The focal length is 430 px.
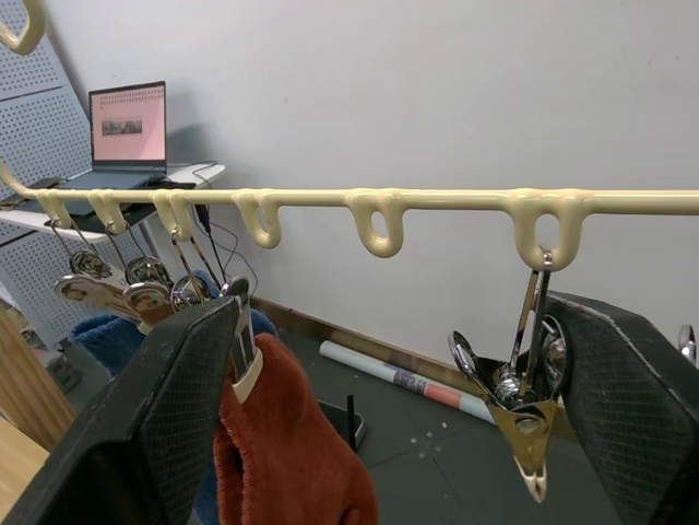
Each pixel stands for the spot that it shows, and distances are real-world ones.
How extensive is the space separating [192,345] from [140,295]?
9.4 centimetres

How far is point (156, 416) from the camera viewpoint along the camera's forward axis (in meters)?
0.063

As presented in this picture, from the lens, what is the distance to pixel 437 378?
3.839 feet

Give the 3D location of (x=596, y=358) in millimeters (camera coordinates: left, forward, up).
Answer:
(-47, 80, -19)

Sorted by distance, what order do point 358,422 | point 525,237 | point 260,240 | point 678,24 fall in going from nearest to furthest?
point 525,237 < point 260,240 < point 678,24 < point 358,422

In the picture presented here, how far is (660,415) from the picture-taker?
0.065 meters

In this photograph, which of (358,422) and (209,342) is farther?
(358,422)

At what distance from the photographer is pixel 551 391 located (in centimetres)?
10.1

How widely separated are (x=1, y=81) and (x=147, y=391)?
5.361 feet

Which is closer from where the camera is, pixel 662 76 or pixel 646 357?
pixel 646 357

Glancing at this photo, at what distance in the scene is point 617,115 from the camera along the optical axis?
69.2 centimetres

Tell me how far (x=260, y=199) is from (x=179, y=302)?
5.5cm

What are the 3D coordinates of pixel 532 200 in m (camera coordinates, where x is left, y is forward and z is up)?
(-0.040, 0.093, 0.013)

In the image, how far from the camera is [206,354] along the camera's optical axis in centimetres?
8.4

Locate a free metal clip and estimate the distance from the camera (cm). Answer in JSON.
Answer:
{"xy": [523, 405], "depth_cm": 10.3}

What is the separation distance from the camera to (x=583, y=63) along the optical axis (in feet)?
2.243

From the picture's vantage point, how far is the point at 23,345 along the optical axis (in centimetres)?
41.7

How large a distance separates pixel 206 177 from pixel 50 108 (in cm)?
73.7
